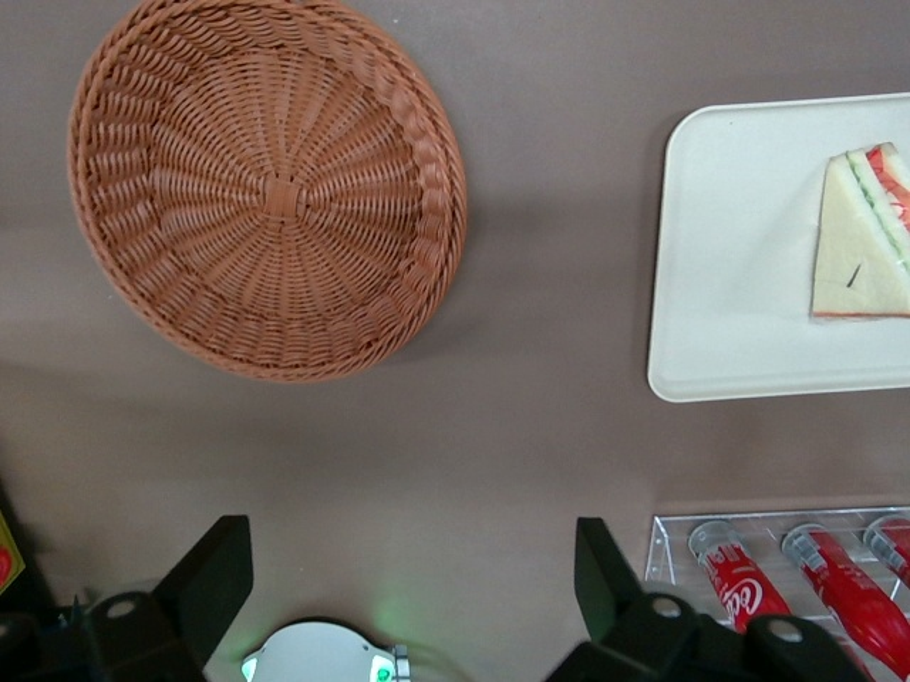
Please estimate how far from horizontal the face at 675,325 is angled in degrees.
2°
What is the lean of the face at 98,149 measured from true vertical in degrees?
32°
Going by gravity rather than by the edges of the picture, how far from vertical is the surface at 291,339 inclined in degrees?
33°
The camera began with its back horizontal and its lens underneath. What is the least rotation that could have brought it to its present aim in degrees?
24°
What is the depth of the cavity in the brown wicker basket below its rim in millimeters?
43 mm
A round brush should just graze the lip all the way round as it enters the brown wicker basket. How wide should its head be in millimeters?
275 mm
